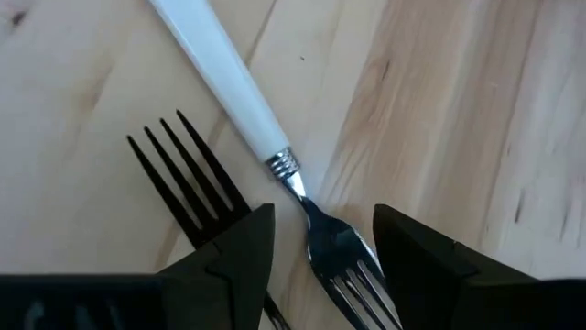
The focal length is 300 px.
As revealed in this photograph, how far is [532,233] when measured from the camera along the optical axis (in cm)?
13.8

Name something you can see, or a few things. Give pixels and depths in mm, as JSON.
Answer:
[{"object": "black fork", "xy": [183, 179], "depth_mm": 104}, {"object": "white-handled fork", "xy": [224, 87], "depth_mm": 105}]

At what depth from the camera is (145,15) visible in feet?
0.34

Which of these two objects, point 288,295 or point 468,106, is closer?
point 288,295

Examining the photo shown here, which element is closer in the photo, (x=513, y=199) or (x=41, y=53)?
(x=41, y=53)

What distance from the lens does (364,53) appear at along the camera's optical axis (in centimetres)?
12.5

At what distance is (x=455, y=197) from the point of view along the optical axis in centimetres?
13.1

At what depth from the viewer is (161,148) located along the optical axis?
10.3cm

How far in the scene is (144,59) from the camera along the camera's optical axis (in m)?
0.10

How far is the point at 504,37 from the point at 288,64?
0.367 ft

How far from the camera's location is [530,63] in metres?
0.15

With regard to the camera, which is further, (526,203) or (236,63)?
(526,203)

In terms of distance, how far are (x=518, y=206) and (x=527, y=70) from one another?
0.225 feet

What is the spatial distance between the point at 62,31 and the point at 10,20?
1.4 cm

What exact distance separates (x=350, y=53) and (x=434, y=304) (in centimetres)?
9.7

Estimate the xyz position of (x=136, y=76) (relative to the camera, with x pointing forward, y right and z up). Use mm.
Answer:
(103, -56, 32)

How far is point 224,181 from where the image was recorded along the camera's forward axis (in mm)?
106

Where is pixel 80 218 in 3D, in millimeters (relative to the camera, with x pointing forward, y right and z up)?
(96, -71, -17)
